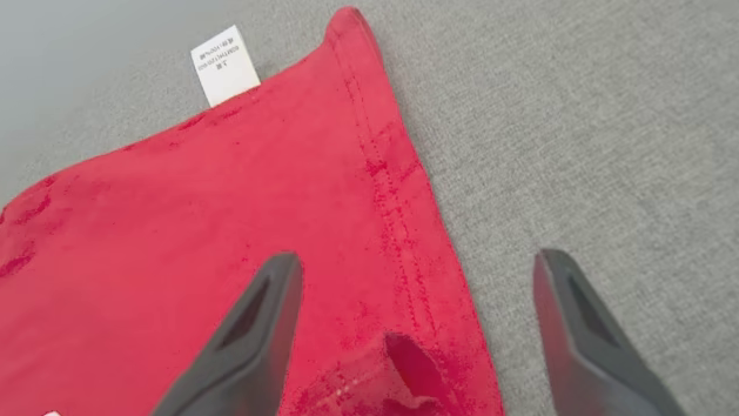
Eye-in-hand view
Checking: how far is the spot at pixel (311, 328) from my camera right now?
around 17.4 centimetres

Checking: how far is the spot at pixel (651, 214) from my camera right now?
around 14.8 centimetres

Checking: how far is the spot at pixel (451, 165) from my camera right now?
around 18.7 centimetres

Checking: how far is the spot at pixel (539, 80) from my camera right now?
around 19.0 centimetres

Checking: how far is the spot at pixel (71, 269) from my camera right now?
around 25.5 centimetres

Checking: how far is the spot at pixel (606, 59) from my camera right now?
around 18.3 centimetres

